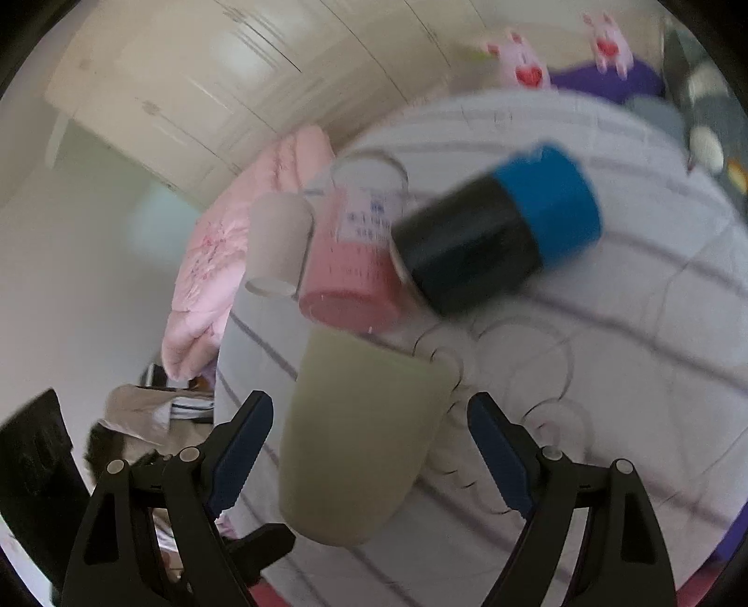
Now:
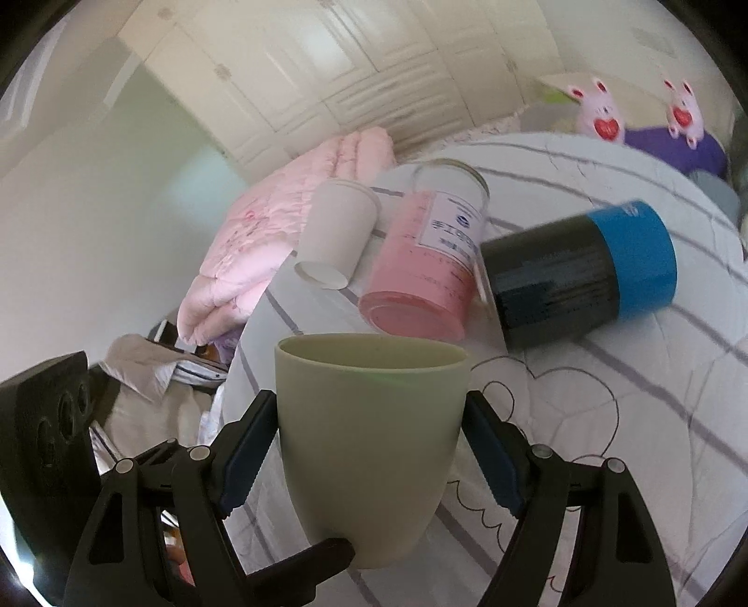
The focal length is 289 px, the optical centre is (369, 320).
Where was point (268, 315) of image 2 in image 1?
[236, 334]
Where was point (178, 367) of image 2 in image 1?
[173, 405]
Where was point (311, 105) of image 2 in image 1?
[243, 119]
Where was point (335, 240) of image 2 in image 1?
[275, 252]
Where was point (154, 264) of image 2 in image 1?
[128, 311]
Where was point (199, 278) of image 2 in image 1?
[172, 314]
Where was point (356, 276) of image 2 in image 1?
[301, 280]
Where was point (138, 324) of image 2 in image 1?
[127, 374]
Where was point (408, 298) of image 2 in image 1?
[336, 292]
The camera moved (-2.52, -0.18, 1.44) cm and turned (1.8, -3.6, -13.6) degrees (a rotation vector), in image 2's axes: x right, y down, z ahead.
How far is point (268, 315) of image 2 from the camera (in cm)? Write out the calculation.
Match in image 1: (236, 334)
Lens distortion: too large to triangulate
Depth ≈ 31.5 cm
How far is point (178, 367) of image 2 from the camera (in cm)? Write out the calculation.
Match in image 1: (173, 405)
Lens distortion: too large to triangulate
Depth ≈ 71.7 cm
